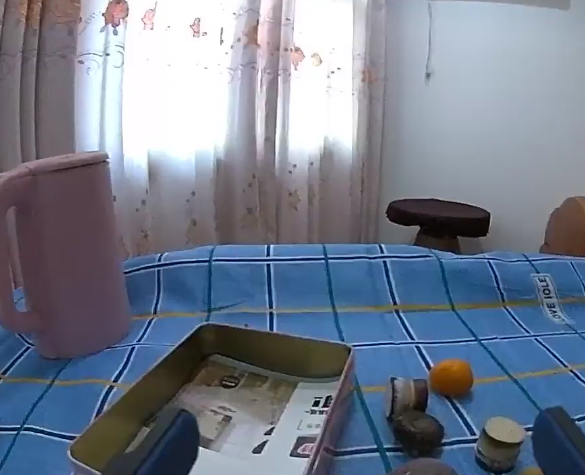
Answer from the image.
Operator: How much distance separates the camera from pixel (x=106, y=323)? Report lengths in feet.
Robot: Approximately 1.4 feet.
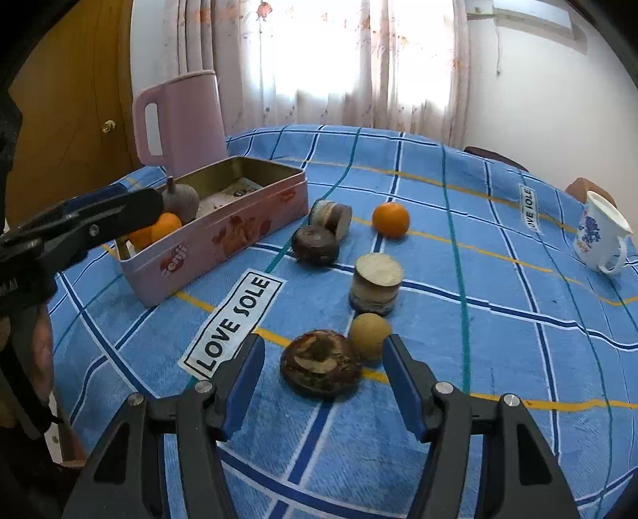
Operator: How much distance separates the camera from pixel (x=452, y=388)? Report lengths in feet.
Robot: Approximately 0.2 feet.
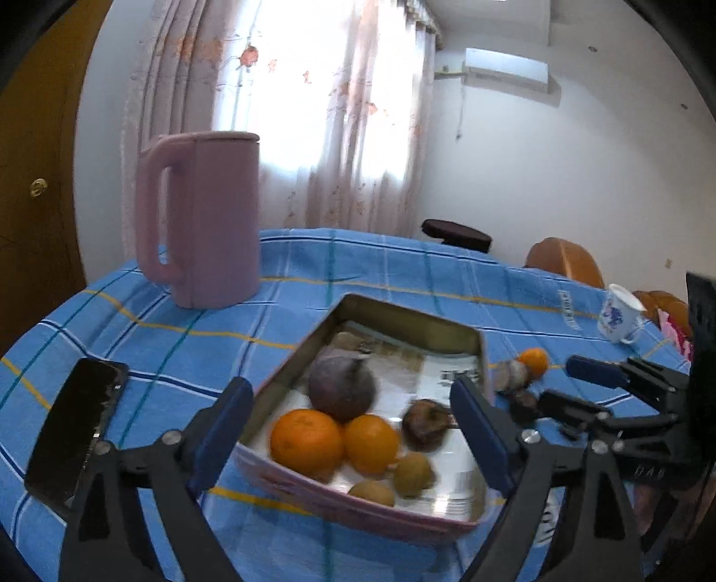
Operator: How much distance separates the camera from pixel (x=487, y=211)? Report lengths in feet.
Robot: Approximately 7.3 feet.
